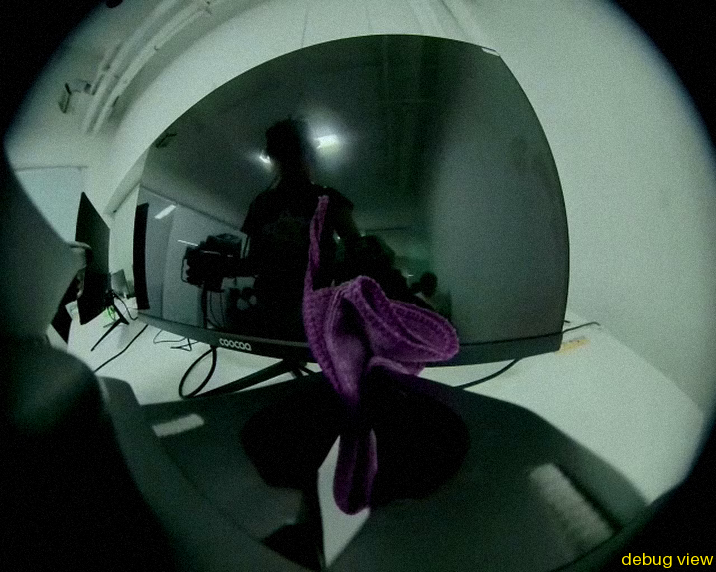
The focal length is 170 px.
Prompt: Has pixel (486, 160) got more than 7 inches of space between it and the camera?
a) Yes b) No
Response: b

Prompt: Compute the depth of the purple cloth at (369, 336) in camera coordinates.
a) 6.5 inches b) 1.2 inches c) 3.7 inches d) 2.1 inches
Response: c

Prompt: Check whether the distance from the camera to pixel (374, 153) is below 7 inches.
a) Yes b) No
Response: a

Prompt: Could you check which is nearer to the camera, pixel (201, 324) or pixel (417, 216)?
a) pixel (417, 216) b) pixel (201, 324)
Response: a

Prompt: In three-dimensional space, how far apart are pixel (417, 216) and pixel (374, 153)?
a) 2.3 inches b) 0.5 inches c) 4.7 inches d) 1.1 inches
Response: a

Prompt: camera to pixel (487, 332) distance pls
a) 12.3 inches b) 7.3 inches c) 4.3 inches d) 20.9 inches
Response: c

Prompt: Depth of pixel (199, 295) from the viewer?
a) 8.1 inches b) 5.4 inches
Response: b

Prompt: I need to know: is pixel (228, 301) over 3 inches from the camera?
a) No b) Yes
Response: b

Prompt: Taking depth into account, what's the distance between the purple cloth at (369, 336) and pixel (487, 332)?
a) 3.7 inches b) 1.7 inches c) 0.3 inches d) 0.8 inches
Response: a

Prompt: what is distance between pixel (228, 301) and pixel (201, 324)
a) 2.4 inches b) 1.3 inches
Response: a

